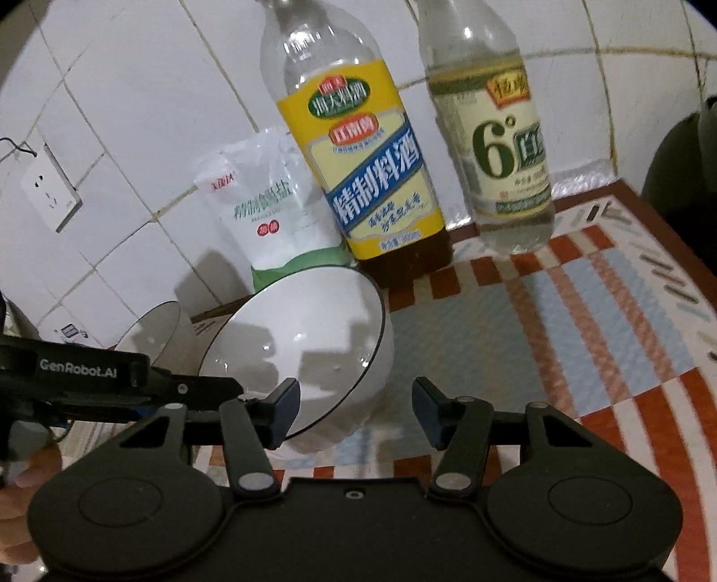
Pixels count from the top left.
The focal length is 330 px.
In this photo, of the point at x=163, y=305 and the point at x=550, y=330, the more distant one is the point at x=163, y=305.
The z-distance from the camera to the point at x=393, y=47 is 18.6 cm.
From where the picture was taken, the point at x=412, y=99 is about 21.4 cm away.
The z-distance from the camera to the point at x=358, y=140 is 18.5 cm.
